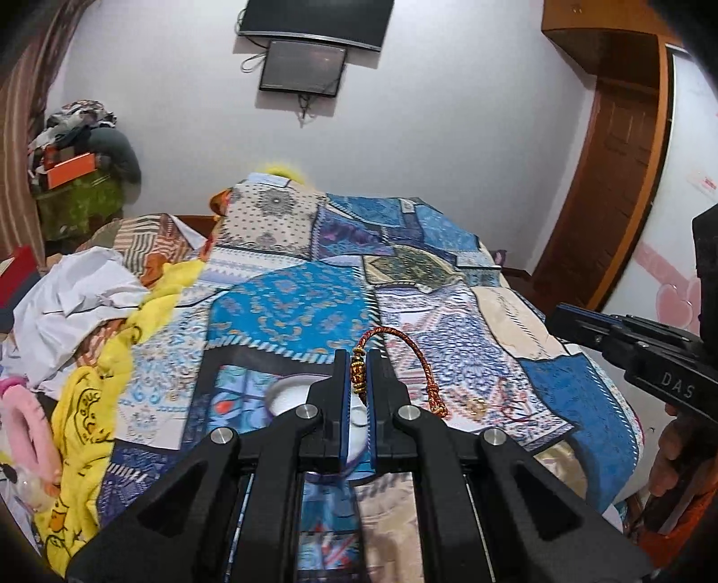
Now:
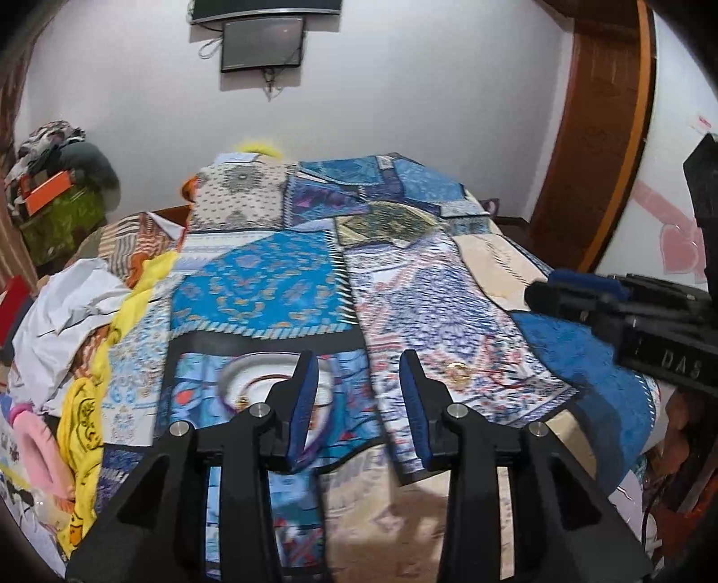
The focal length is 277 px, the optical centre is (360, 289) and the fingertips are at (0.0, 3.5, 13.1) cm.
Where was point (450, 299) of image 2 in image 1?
[471, 344]
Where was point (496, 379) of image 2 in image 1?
[506, 413]
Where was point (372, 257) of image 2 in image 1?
[400, 299]
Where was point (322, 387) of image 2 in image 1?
[360, 410]
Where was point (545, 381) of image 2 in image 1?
[546, 418]
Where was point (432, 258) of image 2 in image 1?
[455, 307]
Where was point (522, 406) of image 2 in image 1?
[527, 436]
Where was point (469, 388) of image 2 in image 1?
[485, 419]
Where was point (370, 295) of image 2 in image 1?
[399, 334]
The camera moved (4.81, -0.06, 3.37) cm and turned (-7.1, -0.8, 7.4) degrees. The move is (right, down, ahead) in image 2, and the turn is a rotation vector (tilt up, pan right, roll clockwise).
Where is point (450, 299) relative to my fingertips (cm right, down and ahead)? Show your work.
In image 1: (471, 344)
Lens distortion: too large to triangulate
Depth ≈ 27.7 cm
Right of the camera ≈ 9.4 cm
Down from the camera ≈ 1.0 cm
Offset = (right, down, depth) − fingertips = (9.4, 1.0, 27.7) − (0.0, 3.5, 13.1) = (9.4, -2.5, 14.6) cm
Between the fingers? no
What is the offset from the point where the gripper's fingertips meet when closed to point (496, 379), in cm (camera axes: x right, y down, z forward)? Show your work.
In image 1: (506, 413)
Lens distortion: too large to triangulate
Depth ≈ 21.1 cm
Right of the camera ≈ 11.8 cm
Down from the camera ≈ 7.8 cm
Offset = (right, down, depth) − fingertips = (11.8, 7.8, 21.1) − (0.0, 3.5, 13.1) = (11.8, 4.3, 8.0) cm
Between the fingers? no
